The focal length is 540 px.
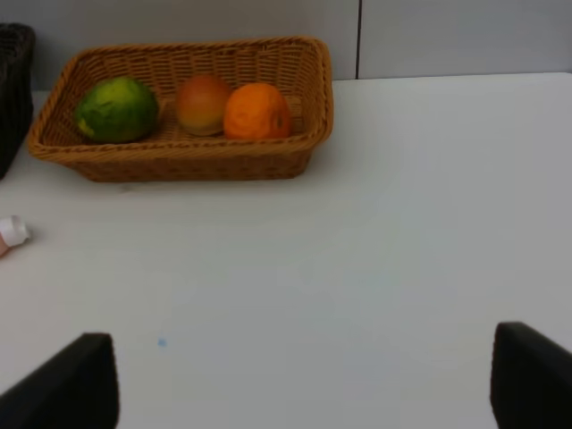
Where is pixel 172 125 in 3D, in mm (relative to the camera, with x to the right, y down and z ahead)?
(-132, -111, 644)

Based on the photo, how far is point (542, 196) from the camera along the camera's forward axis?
54.1 cm

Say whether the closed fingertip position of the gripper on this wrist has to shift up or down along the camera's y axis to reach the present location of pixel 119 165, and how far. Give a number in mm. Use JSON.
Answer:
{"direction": "up", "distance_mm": 84}

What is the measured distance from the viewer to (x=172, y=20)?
64.8 cm

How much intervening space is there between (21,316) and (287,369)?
233 millimetres

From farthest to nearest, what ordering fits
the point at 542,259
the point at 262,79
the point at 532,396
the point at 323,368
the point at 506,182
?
the point at 262,79 → the point at 506,182 → the point at 542,259 → the point at 323,368 → the point at 532,396

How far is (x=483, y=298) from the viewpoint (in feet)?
1.497

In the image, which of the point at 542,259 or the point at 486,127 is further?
the point at 486,127

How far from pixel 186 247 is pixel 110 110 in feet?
0.563

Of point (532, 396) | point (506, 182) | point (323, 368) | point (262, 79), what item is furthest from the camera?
point (262, 79)

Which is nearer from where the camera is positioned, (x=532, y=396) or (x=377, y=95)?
(x=532, y=396)

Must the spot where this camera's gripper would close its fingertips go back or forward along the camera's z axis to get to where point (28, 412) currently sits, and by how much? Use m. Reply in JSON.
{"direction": "back", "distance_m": 0.034}

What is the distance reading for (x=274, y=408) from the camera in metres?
0.397

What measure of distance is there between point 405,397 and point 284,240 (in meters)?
0.182

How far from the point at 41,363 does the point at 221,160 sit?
0.240m

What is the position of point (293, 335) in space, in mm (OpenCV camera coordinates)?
(8, 95, 439)

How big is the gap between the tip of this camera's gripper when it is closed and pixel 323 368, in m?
0.311

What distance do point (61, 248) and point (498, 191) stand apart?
1.422 feet

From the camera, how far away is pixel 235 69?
0.657 m

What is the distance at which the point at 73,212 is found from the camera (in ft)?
1.814

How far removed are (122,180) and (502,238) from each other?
1.269 ft

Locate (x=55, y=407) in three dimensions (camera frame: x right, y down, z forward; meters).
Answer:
(-0.039, 0.032, 0.094)

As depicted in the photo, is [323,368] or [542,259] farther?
[542,259]

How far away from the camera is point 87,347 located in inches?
4.24

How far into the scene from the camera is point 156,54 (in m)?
0.647

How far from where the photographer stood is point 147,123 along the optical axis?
0.594m

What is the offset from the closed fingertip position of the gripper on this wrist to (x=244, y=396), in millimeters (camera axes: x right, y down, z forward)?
(-34, 102, 285)
